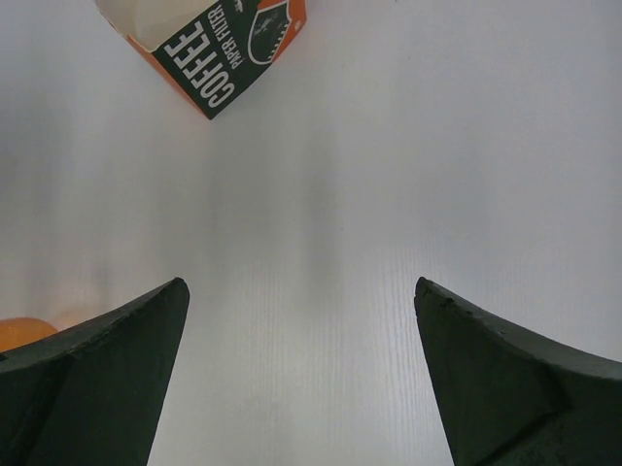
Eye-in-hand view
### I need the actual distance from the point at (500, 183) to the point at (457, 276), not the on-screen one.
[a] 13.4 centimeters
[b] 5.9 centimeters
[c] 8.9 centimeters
c

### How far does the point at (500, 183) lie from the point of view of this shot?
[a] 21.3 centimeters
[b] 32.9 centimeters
b

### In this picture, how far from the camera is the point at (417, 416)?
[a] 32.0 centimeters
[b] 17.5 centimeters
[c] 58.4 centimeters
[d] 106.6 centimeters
a

